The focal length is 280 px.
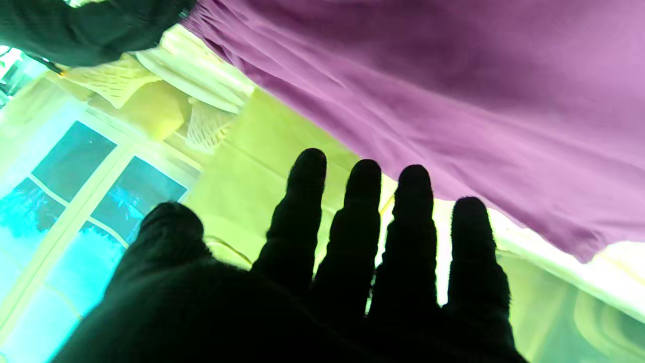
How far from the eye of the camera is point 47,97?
98.4 centimetres

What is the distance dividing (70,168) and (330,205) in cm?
101.1

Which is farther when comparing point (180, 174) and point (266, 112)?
point (180, 174)

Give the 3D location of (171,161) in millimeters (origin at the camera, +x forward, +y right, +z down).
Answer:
(884, -495, -54)

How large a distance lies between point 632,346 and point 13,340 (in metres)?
1.543

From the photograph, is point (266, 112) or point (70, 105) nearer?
point (266, 112)

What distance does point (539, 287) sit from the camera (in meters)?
0.602

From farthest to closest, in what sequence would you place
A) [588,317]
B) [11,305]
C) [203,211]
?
[11,305] → [588,317] → [203,211]

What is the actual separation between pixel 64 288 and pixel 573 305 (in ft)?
4.337

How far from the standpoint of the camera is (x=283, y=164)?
38.9 centimetres

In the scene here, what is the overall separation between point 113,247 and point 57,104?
1.943ft

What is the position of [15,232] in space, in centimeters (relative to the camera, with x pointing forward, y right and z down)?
(85.9, -98.8, 17.5)

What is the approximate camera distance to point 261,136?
15.99 inches

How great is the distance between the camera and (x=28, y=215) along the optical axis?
0.870 m

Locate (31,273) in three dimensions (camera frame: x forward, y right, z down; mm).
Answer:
(822, -894, 292)

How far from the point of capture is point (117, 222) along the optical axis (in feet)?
2.771

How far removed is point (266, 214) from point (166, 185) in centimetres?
64.6

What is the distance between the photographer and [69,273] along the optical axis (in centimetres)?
81.4

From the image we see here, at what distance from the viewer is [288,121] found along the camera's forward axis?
1.320 feet

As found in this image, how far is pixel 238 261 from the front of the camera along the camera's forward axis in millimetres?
372

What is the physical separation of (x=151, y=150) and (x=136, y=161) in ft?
0.197

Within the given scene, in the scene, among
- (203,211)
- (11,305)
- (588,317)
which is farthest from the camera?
(11,305)

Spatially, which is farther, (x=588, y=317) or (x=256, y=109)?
(x=588, y=317)
